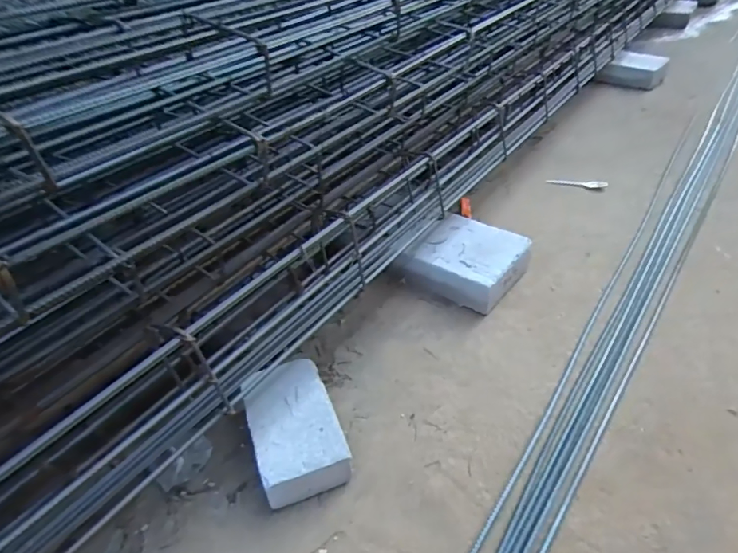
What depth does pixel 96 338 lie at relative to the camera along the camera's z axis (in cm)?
64.2

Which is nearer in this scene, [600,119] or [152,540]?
[152,540]

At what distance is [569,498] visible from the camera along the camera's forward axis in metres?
0.664

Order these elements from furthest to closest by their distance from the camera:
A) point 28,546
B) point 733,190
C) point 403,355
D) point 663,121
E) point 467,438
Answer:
1. point 663,121
2. point 733,190
3. point 403,355
4. point 467,438
5. point 28,546

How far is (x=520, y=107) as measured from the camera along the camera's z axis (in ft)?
4.388

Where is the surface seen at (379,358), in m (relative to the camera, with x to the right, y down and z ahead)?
(0.020, 0.153, 0.889)

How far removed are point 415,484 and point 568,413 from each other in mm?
277

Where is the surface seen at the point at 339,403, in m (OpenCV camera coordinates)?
(-0.050, 0.217, 0.809)

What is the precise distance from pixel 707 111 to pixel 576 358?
4.104 feet

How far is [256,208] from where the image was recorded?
30.51 inches

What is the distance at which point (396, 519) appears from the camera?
25.96 inches

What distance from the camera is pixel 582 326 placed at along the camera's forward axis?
2.981 ft

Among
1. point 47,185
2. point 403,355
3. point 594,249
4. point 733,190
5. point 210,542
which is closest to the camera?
point 47,185

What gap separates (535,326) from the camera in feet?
3.021

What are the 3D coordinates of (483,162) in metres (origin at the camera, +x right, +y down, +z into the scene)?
(0.267, -0.267, 1.111)

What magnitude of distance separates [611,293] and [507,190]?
455 mm

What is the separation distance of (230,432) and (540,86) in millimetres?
1262

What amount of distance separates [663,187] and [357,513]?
45.02 inches

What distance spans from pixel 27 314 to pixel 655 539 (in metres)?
0.759

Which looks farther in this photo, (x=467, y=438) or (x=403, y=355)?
(x=403, y=355)

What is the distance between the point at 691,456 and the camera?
69.8cm

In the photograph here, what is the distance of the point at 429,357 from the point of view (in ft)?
2.874

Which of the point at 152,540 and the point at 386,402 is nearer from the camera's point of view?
the point at 152,540
